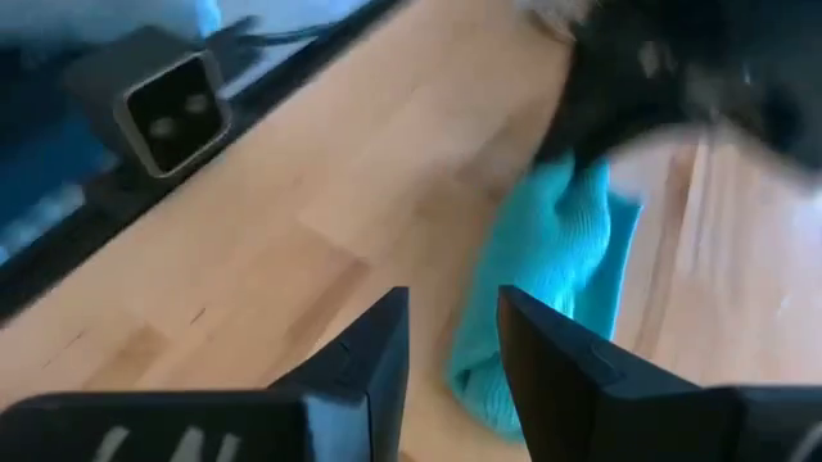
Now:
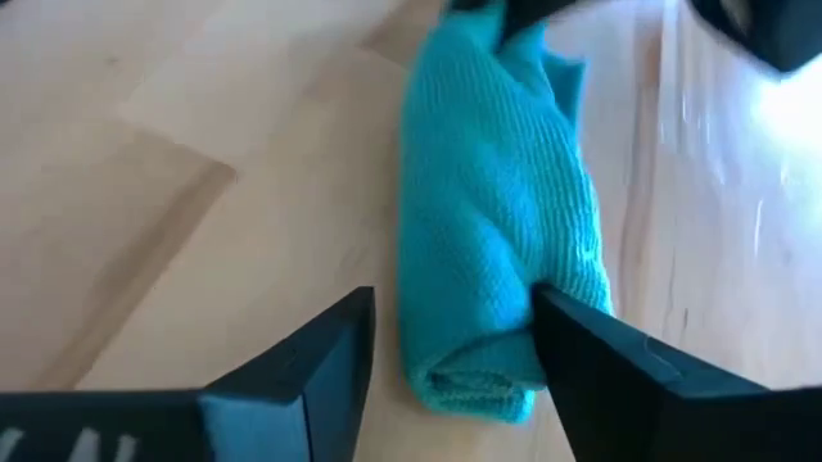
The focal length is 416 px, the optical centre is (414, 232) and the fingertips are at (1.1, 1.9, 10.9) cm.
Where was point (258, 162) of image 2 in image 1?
[384, 261]
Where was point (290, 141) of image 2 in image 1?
[406, 247]
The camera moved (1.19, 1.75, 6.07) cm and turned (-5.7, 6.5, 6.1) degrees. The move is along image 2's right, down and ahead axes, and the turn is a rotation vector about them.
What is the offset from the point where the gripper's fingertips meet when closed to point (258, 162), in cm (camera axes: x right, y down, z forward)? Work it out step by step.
Match in image 1: (384, 261)
Lens distortion: small
Without the rotation = (384, 261) rotated by (5.7, -6.5, -6.1) degrees = (337, 225)
Parallax in x = 337 - 258 = 79 px
Pixels from centre = 337 - 414 = -77 px
Depth = (focal length × move right - pixels from centre × move ahead) / parallax = (416 × 1.19 - (-77) × 6.07) / 79 = (495.04 - (-467.39)) / 79 = 962.43 / 79 = 12.2 cm
Right of the camera = (x - centre x) × depth / focal length = (258 - 414) × 12.2 / 416 = -4.6 cm
Down from the camera = (y - centre y) × depth / focal length = (162 - 232) × 12.2 / 416 = -2.1 cm
Offset = (right, down, depth) - fingertips = (-4.6, -2.1, 12.2) - (1.1, 1.9, 10.9) = (-5.7, -4.0, 1.3) cm
Between the fingers? no
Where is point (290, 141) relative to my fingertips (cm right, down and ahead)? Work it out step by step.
Match in image 1: (406, 247)
Lens distortion: small
Without the rotation = (406, 247) rotated by (5.7, -6.5, -6.1) degrees = (358, 209)
Parallax in x = 358 - 290 = 68 px
Pixels from centre = 358 - 414 = -56 px
Depth = (focal length × move right - pixels from centre × move ahead) / parallax = (416 × 1.19 - (-56) × 6.07) / 68 = (495.04 - (-339.92)) / 68 = 834.96 / 68 = 12.3 cm
Right of the camera = (x - centre x) × depth / focal length = (290 - 414) × 12.3 / 416 = -3.7 cm
Down from the camera = (y - centre y) × depth / focal length = (141 - 232) × 12.3 / 416 = -2.7 cm
Offset = (right, down, depth) - fingertips = (-3.7, -2.7, 12.3) - (1.1, 1.9, 10.9) = (-4.8, -4.6, 1.4) cm
Between the fingers? no
